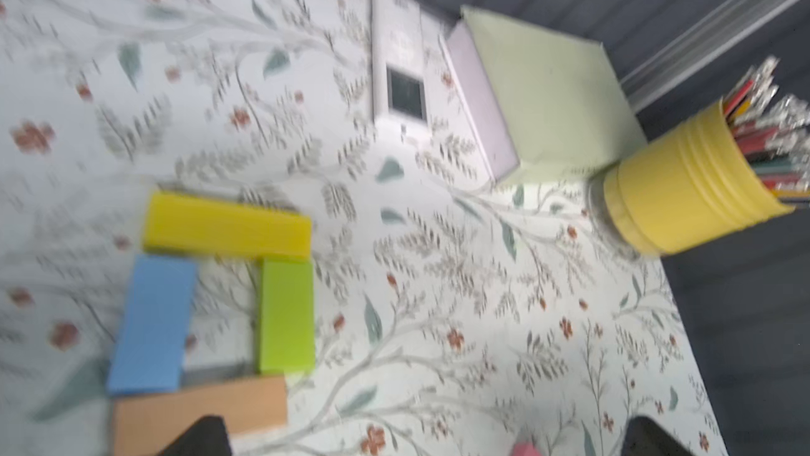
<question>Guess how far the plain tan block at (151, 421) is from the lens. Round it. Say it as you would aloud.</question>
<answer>seven inches</answer>
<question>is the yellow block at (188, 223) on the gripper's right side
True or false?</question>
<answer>false</answer>
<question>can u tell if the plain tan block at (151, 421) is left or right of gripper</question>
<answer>left</answer>
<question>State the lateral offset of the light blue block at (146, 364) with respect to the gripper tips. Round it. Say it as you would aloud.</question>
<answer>left by five inches</answer>
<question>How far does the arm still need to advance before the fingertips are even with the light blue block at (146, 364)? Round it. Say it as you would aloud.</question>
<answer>three inches</answer>
